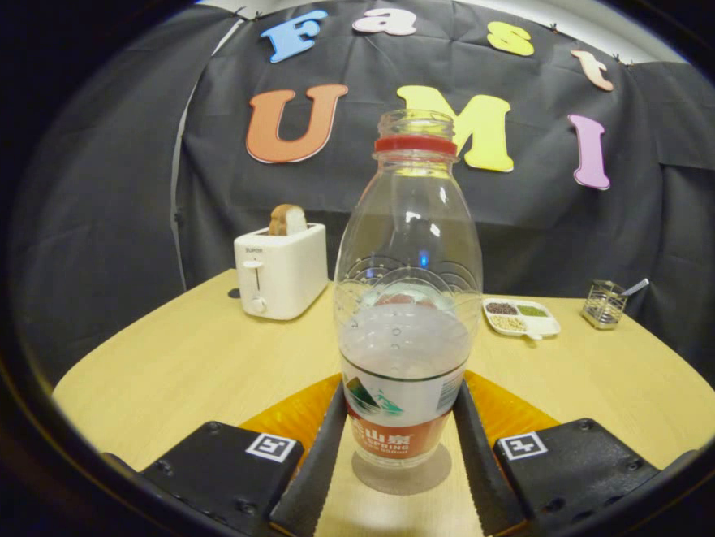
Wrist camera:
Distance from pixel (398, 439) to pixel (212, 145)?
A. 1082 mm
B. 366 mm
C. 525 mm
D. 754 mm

A.

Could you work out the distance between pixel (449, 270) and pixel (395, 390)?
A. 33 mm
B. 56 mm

B.

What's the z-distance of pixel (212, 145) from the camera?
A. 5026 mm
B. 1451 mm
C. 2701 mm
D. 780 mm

D.

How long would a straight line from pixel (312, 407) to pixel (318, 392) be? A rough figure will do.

14 mm

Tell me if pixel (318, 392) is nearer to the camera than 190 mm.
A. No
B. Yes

B.

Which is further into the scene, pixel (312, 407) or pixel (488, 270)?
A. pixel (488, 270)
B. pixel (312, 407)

A.

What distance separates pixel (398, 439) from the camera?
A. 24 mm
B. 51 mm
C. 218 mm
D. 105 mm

D.

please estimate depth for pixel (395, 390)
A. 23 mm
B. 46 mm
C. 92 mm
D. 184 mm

C.

